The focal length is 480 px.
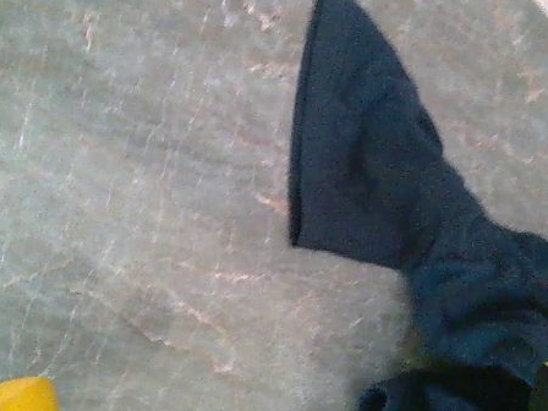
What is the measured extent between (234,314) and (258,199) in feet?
0.231

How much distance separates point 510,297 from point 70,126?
0.312 metres

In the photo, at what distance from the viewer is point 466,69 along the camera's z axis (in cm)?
38.2

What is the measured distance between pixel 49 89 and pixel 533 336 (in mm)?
328

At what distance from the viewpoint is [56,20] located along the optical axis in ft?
0.866

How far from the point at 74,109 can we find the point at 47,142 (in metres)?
0.023

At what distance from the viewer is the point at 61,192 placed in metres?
0.253

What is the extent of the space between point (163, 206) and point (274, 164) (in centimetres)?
7.5

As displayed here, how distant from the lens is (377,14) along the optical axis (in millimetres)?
353

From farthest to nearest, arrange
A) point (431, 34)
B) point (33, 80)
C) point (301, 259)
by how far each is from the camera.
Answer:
1. point (431, 34)
2. point (301, 259)
3. point (33, 80)

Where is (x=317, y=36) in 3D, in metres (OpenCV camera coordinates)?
(0.030, -0.115, 0.326)

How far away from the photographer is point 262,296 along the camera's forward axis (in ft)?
0.948

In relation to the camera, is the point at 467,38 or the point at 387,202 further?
the point at 467,38

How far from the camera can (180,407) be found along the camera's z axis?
0.859 feet

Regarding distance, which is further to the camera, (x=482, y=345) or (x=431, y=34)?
(x=431, y=34)

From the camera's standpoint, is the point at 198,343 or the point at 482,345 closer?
the point at 198,343

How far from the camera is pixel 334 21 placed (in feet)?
1.090

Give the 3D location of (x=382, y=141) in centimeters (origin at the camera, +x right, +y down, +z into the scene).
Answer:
(7.4, -4.4, 32.6)

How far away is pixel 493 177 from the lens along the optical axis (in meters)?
0.378

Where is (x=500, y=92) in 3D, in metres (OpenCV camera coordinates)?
(0.189, -0.094, 0.394)

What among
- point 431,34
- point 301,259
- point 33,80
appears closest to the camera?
point 33,80

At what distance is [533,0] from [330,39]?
9.12 inches

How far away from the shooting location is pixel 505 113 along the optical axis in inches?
15.51
